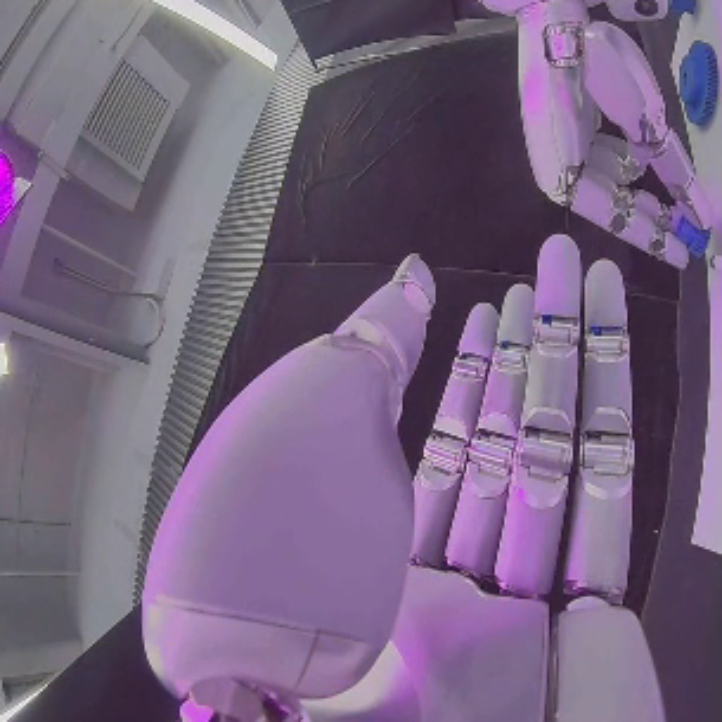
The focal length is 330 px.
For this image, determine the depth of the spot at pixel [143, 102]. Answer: Approx. 141.4 cm.
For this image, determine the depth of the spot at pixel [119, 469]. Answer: Approx. 132.8 cm.
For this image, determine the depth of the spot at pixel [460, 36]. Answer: Approx. 95.5 cm.
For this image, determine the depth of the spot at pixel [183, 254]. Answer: Approx. 144.6 cm.
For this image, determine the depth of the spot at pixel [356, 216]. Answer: Approx. 95.7 cm.
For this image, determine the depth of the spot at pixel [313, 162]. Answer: Approx. 112.6 cm.
